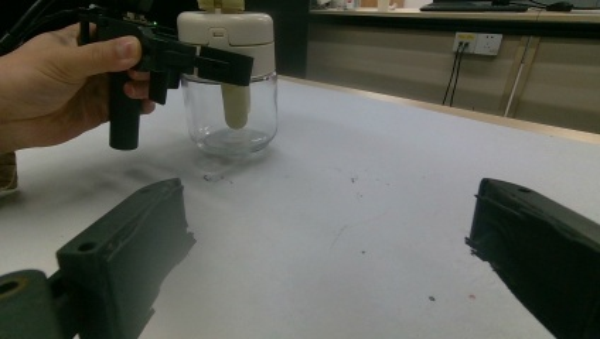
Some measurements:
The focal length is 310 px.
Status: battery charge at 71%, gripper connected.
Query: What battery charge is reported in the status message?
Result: 71%
Query: What distance is there between the cream plastic cap near 218,31 and the cream tube near 235,106 (inches)?
Result: 2in
Query: What is the true 3D distance from point 450,65 to point 310,45 (inches)?
Result: That's roughly 29in.
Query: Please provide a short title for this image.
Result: Gripper Facing a Lidded Clear Container
Query: Estimate depth: the cream plastic cap near 218,31. Answer in inches.
Result: The camera is 9in from the cream plastic cap near 218,31.
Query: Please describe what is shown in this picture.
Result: A hand holds a black device beside a clear container with a cream lid on a pale table, with two dark gripper jaws in the foreground.
